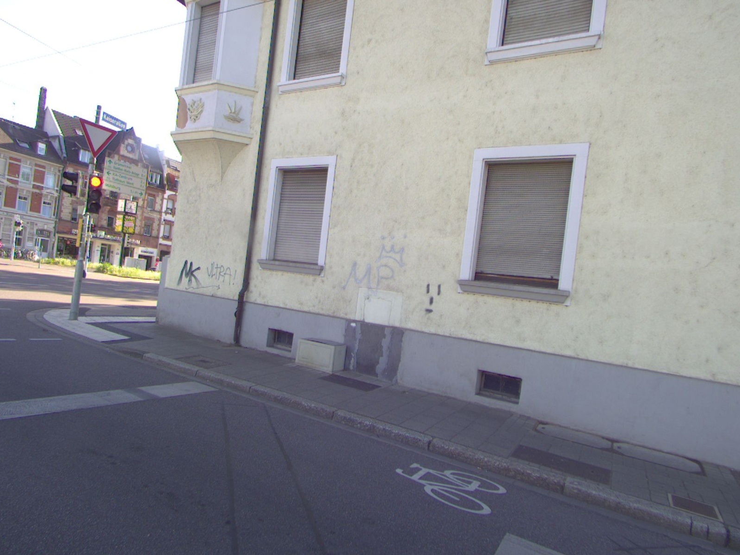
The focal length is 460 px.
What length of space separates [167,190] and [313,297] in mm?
65595

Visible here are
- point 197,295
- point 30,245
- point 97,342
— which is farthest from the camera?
point 30,245

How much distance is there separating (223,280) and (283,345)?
6.45ft

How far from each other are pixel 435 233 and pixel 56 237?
2366 inches

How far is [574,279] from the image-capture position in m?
6.19

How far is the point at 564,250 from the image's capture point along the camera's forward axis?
6.33 meters

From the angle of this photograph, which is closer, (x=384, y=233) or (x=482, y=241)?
(x=482, y=241)

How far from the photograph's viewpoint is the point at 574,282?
6.19 meters

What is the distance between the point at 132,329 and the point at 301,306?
3926 millimetres

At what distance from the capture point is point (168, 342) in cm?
856

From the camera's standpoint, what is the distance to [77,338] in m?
8.13

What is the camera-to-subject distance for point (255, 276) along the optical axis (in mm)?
8927

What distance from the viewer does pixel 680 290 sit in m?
5.63

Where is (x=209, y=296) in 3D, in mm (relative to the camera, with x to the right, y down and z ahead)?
(-3362, 390, 9392)

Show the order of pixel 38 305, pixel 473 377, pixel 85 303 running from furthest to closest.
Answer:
1. pixel 85 303
2. pixel 38 305
3. pixel 473 377

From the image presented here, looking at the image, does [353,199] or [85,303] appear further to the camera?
[85,303]

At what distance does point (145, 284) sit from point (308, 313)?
23311mm

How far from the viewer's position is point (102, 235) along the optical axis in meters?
55.9

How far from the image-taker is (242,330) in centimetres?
885

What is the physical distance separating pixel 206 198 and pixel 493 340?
665 cm

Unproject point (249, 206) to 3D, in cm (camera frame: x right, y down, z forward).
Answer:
(-243, -138, 913)

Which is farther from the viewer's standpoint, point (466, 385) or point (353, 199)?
point (353, 199)

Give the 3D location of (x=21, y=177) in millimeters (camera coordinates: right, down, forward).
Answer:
(-39162, -10790, 49935)
